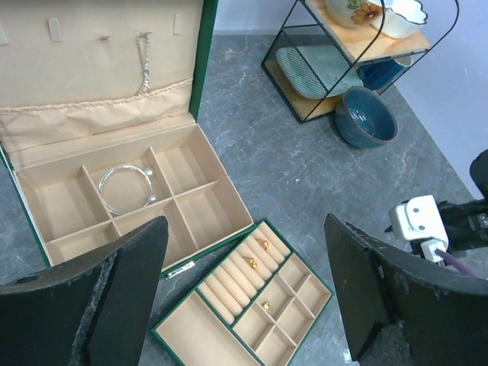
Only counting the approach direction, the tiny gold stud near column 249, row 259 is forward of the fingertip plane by 10.3 cm.
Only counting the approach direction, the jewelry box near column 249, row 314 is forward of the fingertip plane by 3.8 cm.
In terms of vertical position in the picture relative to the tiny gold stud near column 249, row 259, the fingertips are further up.
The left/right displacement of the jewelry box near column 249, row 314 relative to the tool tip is 0.3 cm right.
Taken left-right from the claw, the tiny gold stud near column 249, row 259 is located 0.4 cm right.
